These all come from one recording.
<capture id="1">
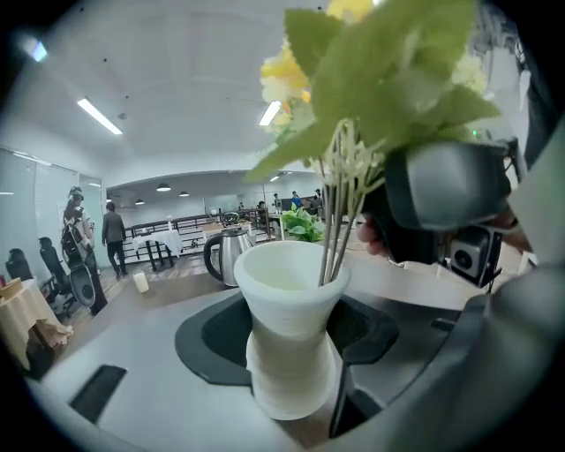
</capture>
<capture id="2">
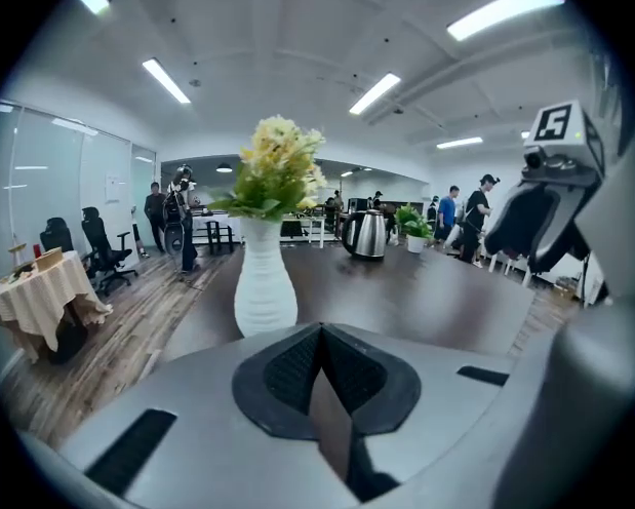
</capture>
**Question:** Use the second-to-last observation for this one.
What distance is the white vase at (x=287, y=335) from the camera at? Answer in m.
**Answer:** 0.07 m.

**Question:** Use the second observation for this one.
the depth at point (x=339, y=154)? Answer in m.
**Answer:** I'd say 3.28 m.

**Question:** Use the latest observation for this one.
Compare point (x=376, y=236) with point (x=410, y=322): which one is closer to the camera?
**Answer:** The nearer one is point (x=410, y=322).

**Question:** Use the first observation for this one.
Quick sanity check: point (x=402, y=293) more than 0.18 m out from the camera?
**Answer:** Yes

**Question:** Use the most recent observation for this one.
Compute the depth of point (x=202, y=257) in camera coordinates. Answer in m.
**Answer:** 2.55 m, roughly.

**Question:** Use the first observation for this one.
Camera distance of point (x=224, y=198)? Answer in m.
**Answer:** 4.38 m from the camera.

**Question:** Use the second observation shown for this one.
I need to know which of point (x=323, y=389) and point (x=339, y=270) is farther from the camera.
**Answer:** I think point (x=339, y=270).

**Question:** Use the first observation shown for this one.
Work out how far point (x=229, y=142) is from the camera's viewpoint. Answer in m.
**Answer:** 2.96 m from the camera.

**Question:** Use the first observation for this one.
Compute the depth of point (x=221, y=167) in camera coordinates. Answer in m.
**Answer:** Roughly 3.01 m from the viewpoint.

